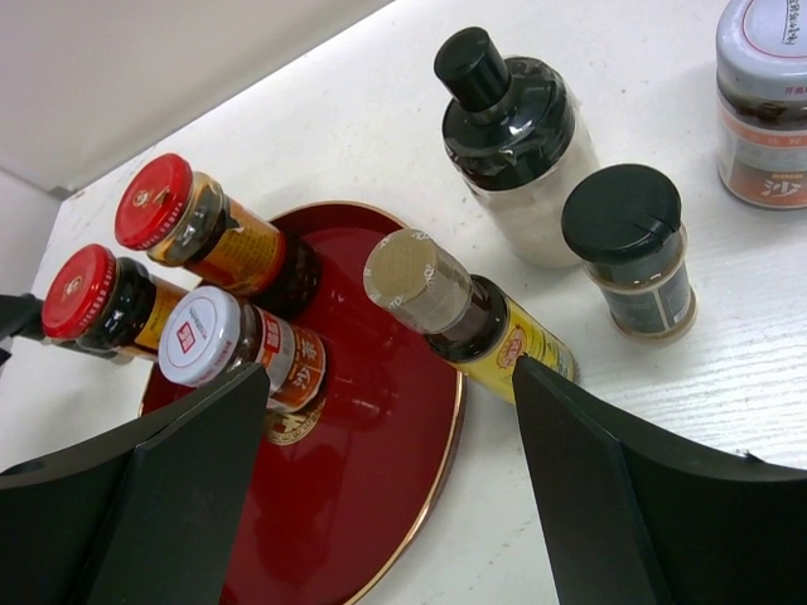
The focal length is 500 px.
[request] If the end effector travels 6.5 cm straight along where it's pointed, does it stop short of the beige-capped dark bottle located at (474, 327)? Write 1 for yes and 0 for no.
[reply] 0
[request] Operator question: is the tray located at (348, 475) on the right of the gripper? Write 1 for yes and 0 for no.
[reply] 0
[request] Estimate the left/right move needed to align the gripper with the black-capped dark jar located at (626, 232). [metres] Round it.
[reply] 0.08 m right
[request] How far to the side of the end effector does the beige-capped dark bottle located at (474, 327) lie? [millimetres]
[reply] 30 mm right
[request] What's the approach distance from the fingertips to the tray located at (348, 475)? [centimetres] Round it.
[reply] 4 cm
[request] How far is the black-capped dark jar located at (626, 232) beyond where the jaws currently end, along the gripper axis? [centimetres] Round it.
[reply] 5 cm
